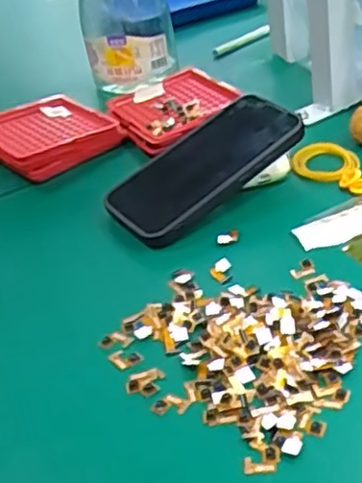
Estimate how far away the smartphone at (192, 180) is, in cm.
51.5
